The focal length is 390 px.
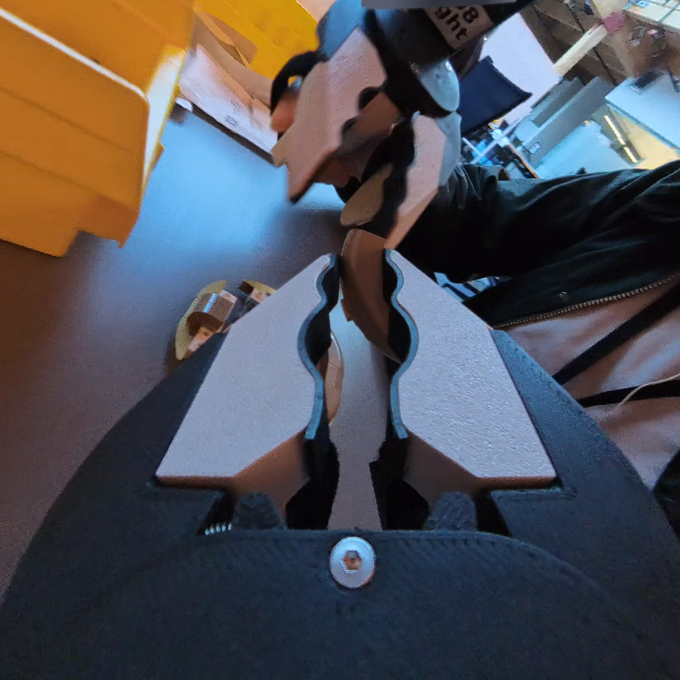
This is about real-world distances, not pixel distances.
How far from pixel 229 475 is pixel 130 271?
0.178 metres

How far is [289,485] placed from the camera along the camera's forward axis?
0.254 ft

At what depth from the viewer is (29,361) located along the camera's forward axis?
0.160m

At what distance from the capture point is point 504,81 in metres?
1.148

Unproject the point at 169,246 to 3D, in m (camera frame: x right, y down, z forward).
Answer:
(-0.101, -0.059, 0.233)

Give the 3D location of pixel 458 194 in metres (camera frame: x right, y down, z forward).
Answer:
(0.142, -0.177, 0.435)

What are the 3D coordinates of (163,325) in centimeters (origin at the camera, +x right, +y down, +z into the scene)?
(-8.9, -1.0, 20.5)

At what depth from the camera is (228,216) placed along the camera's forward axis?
0.282m

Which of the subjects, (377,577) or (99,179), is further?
(99,179)

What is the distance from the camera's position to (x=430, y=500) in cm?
7.8

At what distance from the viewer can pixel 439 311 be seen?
0.100 m

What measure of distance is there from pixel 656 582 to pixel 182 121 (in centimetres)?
37.8

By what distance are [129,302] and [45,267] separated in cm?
3.6

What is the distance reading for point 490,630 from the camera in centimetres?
4.8

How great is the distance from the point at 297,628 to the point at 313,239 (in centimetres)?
32.2

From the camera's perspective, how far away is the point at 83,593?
0.058 metres

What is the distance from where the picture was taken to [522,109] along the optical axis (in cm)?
351.8

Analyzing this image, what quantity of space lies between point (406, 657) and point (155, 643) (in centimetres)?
2.8

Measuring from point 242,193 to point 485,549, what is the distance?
1.026ft
